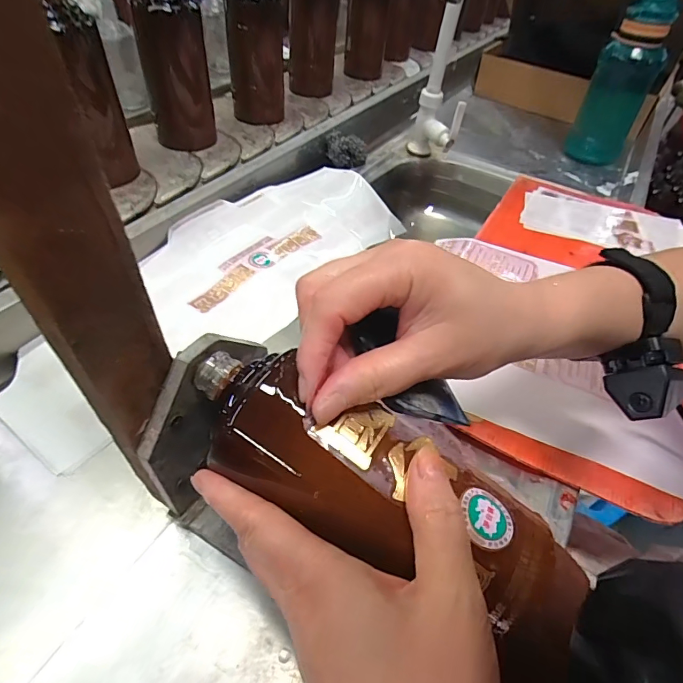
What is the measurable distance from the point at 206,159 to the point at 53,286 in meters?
0.487

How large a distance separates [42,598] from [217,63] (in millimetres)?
802

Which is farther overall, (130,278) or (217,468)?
(217,468)

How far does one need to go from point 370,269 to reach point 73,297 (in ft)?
0.379

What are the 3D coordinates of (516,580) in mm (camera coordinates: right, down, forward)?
(76, 103, 180)

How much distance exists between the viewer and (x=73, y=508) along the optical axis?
0.974ft

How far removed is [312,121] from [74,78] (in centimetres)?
34.4

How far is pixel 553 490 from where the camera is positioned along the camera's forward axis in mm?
317

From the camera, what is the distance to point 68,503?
29.8cm

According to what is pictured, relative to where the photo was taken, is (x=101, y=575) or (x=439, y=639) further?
(x=101, y=575)

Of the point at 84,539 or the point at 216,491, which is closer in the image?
the point at 216,491

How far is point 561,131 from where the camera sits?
81.1 centimetres

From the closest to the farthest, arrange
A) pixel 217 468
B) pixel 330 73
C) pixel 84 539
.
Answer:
pixel 217 468 < pixel 84 539 < pixel 330 73

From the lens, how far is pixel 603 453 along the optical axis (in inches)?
13.18

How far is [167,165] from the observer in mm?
559

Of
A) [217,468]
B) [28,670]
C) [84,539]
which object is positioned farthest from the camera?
[84,539]

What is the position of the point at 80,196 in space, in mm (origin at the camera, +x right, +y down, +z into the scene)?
(-90, -50, 150)

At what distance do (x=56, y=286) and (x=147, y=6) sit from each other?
497 millimetres

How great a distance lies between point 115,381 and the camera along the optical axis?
0.198 m

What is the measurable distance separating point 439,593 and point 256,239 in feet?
1.471

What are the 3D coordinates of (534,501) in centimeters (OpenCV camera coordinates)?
(14.4, 12.0, 31.2)

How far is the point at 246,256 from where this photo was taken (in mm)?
481

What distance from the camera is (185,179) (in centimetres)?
53.9
